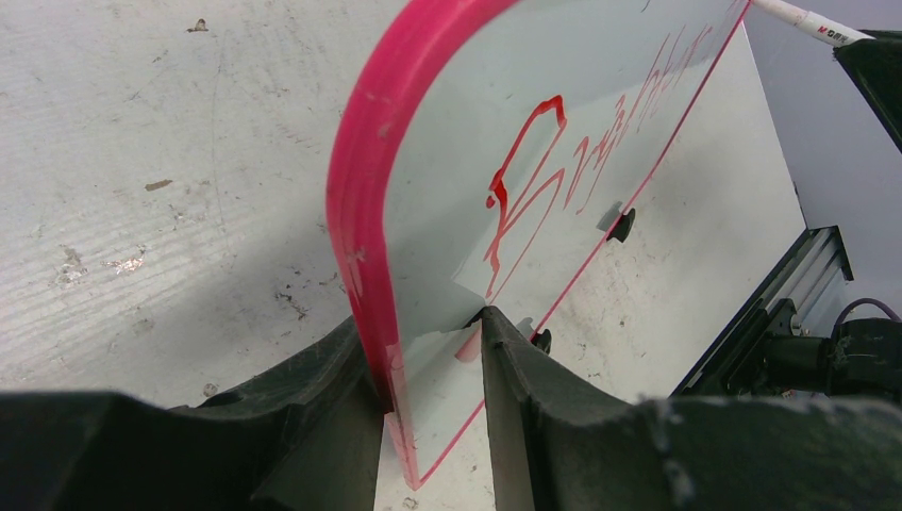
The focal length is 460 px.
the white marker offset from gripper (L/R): Right by 0.207 m
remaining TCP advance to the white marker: 0.171 m
